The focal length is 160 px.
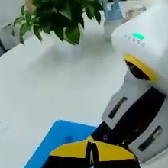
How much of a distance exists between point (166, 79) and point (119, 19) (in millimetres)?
644

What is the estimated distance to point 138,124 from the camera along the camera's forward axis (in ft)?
0.492

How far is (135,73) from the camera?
0.106m

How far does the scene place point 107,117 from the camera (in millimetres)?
164

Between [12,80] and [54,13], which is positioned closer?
[54,13]

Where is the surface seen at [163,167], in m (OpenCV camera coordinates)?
(0.138, 0.156, 0.237)

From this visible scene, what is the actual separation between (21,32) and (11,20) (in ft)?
9.121

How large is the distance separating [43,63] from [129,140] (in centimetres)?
62.7

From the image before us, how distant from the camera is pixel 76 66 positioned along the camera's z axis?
60.4 centimetres

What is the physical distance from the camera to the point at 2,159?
33.3 cm

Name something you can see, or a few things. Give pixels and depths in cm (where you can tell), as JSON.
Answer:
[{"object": "potted plant", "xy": [66, 7], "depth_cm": 49.9}, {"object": "container", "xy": [58, 143]}]

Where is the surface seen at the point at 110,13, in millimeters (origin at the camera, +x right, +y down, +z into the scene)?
(114, -307, 648)

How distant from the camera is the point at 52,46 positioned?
85.1cm

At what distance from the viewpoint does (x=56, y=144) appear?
32.0 centimetres

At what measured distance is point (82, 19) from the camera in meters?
0.590

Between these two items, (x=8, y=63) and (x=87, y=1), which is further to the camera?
(x=8, y=63)

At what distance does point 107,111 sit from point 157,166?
0.592 feet
